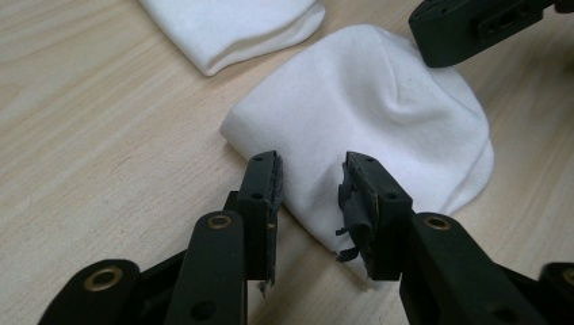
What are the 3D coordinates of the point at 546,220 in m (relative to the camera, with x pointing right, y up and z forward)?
(0.108, -0.024, 0.122)

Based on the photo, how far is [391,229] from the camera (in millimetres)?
71

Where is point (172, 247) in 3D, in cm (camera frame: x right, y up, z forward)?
(-4.0, -3.0, 10.2)

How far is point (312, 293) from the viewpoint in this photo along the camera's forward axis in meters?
0.10

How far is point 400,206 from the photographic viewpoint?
0.07 meters

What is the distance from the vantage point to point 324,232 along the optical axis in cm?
9.5

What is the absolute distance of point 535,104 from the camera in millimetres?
149

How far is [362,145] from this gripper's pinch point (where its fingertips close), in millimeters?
24

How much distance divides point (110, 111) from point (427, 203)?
0.423 ft

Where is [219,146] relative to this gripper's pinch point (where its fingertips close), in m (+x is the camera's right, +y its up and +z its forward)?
(-0.037, 0.014, 0.007)

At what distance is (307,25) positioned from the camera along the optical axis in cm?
14.8

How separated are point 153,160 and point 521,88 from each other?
18.4 centimetres

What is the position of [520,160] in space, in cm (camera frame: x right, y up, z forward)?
(10.7, 0.1, 13.3)

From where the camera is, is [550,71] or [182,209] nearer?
[182,209]

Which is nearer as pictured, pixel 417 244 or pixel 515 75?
pixel 417 244

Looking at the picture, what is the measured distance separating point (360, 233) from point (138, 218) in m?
0.08

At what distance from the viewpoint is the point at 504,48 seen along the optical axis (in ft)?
0.54

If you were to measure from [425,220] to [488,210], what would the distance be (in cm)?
7.5

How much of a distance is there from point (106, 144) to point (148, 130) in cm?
1.7

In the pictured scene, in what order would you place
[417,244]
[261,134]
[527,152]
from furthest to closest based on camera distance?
[527,152] > [261,134] > [417,244]

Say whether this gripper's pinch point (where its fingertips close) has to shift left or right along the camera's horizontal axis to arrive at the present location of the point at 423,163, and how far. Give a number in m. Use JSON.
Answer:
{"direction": "right", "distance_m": 0.038}

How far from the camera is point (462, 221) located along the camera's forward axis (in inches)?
4.42

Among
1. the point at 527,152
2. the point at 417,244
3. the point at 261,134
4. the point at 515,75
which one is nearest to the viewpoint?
the point at 417,244

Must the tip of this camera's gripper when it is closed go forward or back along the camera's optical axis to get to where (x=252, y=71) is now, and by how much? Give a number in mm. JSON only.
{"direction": "forward", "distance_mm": 26}

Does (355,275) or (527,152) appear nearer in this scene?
(355,275)

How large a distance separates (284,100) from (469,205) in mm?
84

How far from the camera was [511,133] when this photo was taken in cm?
13.9
